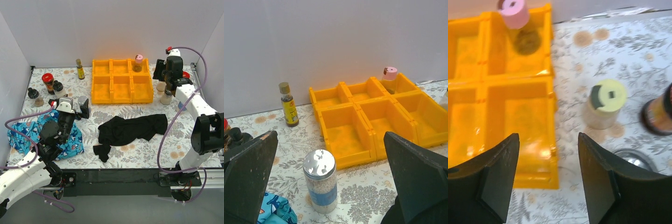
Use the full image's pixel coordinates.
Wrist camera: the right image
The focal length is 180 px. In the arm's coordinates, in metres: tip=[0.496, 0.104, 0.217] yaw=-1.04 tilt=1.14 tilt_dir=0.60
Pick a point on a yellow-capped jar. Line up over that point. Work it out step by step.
Yellow-capped jar: pixel (605, 103)
Where the gripper would land: (566, 152)
Gap right in the image ≈ 0.061 m
Gap up in the image ≈ 0.057 m
Image right, in the arm's axes = (cos(yaw), sin(yaw)) = (cos(-1.04), sin(-1.04)) = (0.506, -0.862)
Image up, in the arm's axes = (-sin(yaw), cos(yaw)) = (0.862, 0.506)
Move = gap right × image right + gap up × image up = 0.061 × (0.506, -0.862) + 0.057 × (0.862, 0.506) = (0.080, -0.024) m
Goal = tip + move = (0.496, 0.104) + (0.080, -0.024) = (0.576, 0.080) m
Length of the move = √(0.080² + (-0.024)²) = 0.084 m
Lined up before moving (within 0.02 m)? 0.084 ≥ 0.02, so no
